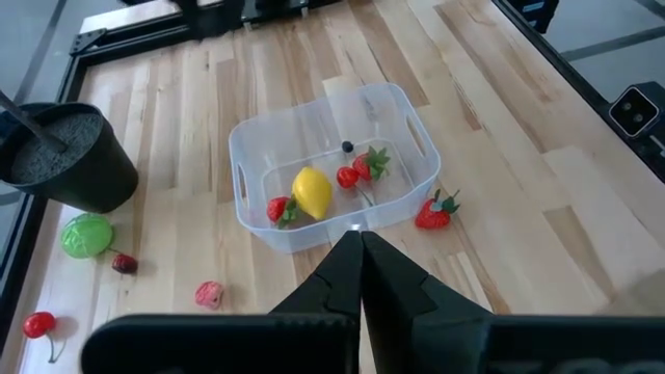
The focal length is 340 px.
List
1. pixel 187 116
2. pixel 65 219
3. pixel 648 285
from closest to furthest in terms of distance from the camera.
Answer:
pixel 648 285 < pixel 65 219 < pixel 187 116

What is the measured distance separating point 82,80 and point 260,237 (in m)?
0.474

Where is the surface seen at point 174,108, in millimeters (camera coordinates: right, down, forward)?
(-243, -123, 505)

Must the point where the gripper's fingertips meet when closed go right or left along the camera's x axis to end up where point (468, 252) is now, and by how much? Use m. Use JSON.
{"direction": "right", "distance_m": 0.122}

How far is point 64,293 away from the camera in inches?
14.31

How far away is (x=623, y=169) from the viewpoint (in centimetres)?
36.0

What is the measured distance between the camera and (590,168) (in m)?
0.365

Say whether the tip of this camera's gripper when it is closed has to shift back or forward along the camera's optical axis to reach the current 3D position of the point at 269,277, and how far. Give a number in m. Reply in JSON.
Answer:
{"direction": "forward", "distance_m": 0.235}

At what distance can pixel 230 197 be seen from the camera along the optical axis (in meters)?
0.404

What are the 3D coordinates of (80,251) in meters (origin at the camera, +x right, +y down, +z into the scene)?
(-0.279, 0.068, 0.365)

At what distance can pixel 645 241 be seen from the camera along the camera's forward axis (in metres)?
0.318

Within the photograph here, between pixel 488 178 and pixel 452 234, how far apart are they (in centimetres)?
8.4

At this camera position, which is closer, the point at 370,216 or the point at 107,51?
the point at 370,216

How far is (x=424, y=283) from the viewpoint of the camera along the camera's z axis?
0.232ft

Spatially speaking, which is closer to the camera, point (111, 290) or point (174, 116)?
point (111, 290)

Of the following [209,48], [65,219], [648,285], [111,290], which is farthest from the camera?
[209,48]

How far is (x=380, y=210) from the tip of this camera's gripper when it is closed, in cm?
23.0

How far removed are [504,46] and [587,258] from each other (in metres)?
0.323

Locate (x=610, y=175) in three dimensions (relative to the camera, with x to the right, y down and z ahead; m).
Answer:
(0.296, -0.016, 0.358)

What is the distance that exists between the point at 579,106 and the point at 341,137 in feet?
0.975

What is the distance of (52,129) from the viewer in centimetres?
39.6

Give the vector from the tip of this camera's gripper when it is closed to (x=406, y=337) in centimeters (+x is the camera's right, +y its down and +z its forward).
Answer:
(0.3, 0.8, -4.8)

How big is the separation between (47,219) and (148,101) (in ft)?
0.706

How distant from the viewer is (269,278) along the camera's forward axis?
0.344 meters

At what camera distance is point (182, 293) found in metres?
0.347

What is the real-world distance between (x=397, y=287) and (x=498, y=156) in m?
0.370

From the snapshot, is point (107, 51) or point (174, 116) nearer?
point (174, 116)
